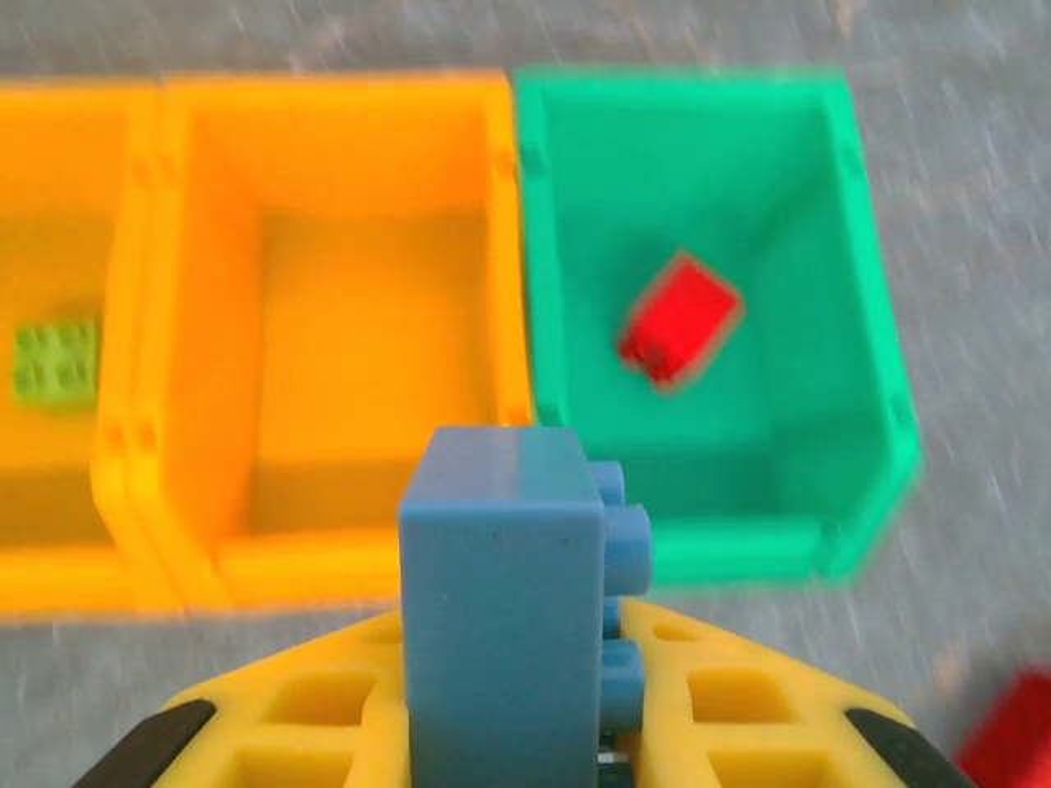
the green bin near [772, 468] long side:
18 cm.
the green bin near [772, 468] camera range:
27 cm.
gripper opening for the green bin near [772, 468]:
12 cm.
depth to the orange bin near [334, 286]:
29 cm.
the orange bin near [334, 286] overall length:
18 cm.
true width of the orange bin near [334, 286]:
12 cm.
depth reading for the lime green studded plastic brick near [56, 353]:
25 cm.
